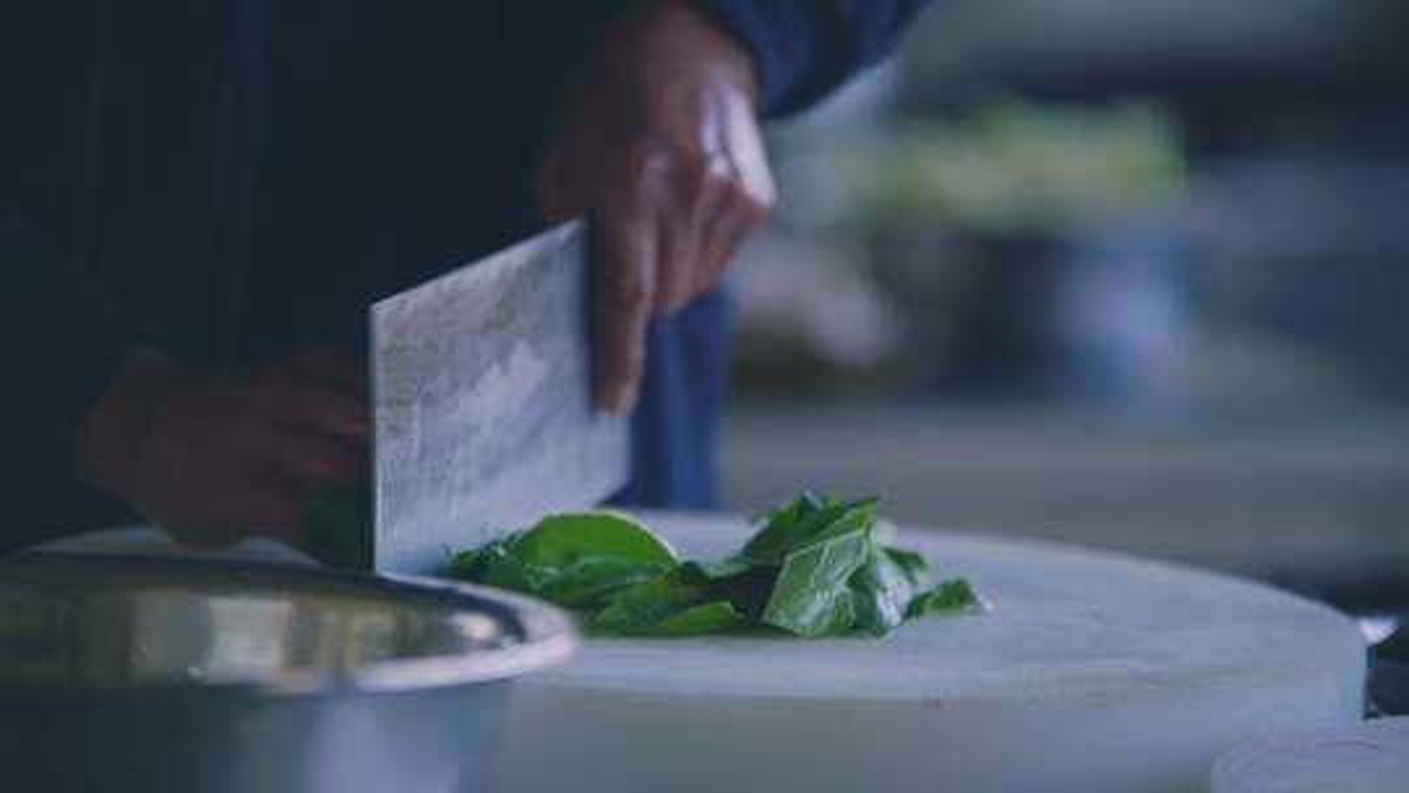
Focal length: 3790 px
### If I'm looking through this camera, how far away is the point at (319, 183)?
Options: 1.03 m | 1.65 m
1.65 m

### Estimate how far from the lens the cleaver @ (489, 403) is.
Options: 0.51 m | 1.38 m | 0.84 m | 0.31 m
1.38 m

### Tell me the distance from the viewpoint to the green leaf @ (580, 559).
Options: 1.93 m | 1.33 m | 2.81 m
1.33 m

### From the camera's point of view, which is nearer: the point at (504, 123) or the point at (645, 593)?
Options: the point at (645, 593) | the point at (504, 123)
the point at (645, 593)

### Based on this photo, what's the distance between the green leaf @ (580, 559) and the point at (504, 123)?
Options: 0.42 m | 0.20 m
0.42 m

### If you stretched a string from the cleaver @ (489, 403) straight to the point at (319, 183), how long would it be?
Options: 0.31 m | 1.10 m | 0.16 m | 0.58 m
0.31 m

